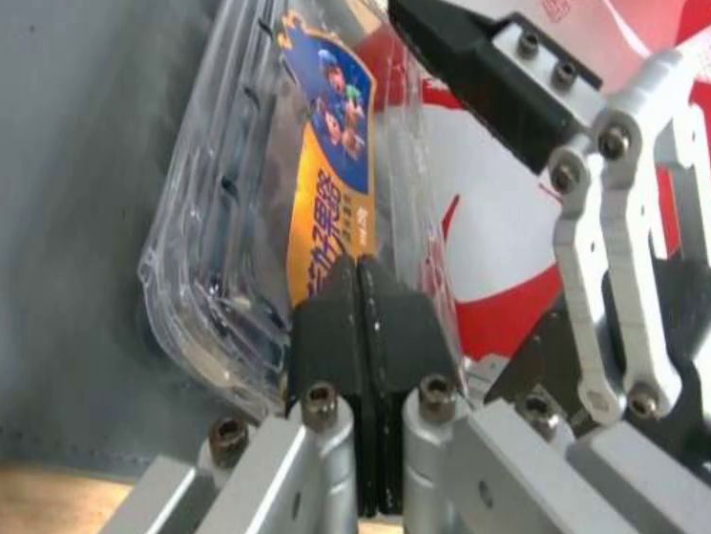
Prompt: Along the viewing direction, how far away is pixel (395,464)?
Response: Around 9.8 cm.

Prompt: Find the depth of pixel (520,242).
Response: Around 27.2 cm.

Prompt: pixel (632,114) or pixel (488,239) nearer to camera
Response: Pixel (632,114).

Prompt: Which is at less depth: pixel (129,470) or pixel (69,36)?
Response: Pixel (129,470).

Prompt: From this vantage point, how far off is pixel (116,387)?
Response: Around 10.7 cm.

